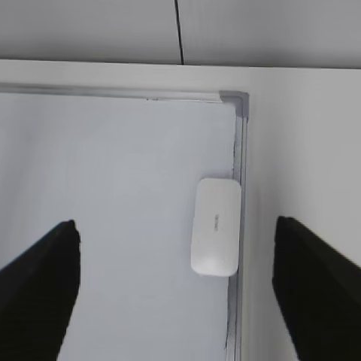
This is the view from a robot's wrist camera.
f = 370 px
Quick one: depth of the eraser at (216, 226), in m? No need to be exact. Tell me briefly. The eraser at (216, 226) sits about 0.51 meters away.
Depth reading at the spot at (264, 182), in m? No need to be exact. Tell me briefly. It's about 0.53 meters away.
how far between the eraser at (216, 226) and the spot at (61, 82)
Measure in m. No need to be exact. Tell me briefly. Roughly 0.36 meters.
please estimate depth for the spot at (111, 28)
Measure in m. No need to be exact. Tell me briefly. Roughly 0.58 meters from the viewpoint.
